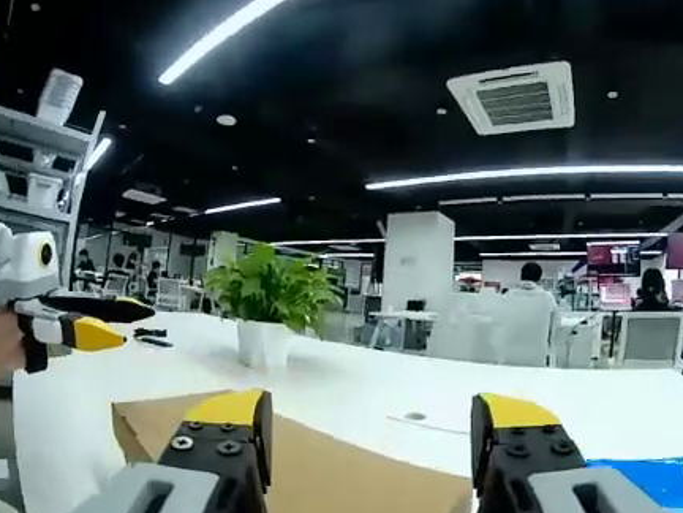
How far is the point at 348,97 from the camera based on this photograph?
277.4 cm

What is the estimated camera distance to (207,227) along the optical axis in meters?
5.369

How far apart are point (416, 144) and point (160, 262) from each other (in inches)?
175.84

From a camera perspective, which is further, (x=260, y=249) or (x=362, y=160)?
(x=362, y=160)

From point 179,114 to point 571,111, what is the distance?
152.48 inches

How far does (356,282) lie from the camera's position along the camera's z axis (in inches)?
213.35

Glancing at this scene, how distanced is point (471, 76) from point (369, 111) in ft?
3.834

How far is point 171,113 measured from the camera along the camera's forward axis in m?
3.099

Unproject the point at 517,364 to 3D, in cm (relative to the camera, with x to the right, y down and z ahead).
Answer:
(60.3, 38.1, 99.3)

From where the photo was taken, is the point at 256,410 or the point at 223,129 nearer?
the point at 256,410

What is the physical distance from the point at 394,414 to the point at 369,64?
252.5cm

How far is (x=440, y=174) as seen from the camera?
401.0cm

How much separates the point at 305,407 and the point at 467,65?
2.556 meters

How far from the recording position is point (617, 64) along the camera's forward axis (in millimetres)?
1538

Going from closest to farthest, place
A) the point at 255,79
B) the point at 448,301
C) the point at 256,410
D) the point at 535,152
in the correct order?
the point at 256,410 < the point at 448,301 < the point at 255,79 < the point at 535,152

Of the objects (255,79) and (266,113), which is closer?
(255,79)

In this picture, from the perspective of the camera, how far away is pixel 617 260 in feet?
8.184

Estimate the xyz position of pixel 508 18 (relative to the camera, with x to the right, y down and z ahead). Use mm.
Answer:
(1078, -1570, 1572)

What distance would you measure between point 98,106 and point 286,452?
419.9cm

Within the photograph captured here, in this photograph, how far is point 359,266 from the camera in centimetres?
544.0

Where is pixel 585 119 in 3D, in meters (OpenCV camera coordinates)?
(2.273, -1.275, 2.304)

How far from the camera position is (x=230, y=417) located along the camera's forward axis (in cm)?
8.7

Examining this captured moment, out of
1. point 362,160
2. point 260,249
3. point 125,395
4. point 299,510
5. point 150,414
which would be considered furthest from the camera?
point 362,160
